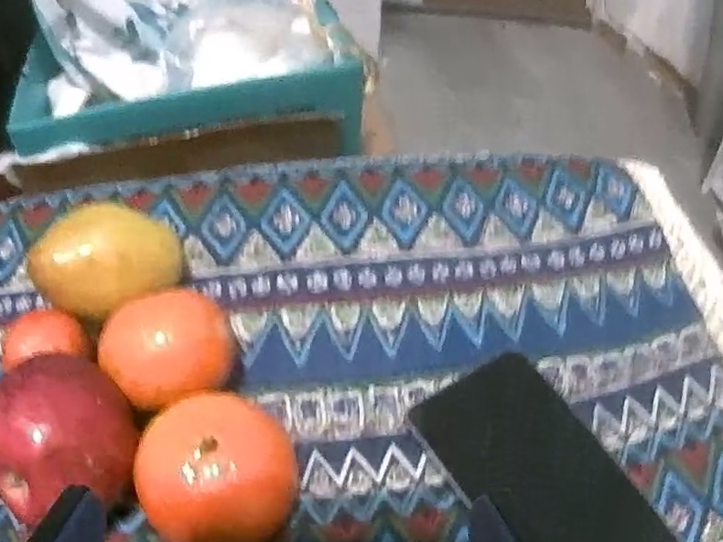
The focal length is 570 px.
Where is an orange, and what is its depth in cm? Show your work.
Position in the image: (216, 474)
Edges: (136, 492), (295, 456)
Apparent size = √((295 - 136)² + (492 - 456)²) = 163 px
Physical size ≈ 6.4 cm
Depth = focal length × physical size / apparent size = 570 × 6.4 / 163 = 22.4 cm
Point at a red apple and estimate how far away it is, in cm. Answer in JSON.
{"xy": [59, 428], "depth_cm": 20.3}
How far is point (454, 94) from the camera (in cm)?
113.3
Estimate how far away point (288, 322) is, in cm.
30.5
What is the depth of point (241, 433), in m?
0.212
